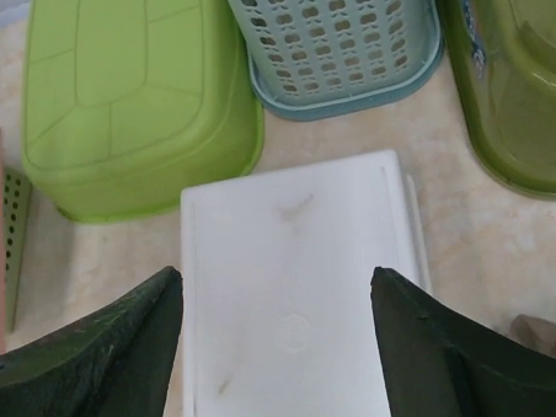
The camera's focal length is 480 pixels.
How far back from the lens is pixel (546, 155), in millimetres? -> 357 mm
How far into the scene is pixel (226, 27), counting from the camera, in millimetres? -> 496 mm
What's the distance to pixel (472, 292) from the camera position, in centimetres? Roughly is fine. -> 40 cm
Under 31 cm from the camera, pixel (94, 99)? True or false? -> false
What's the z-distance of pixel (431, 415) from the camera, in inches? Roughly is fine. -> 4 in
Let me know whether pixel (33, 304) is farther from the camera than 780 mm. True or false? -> false
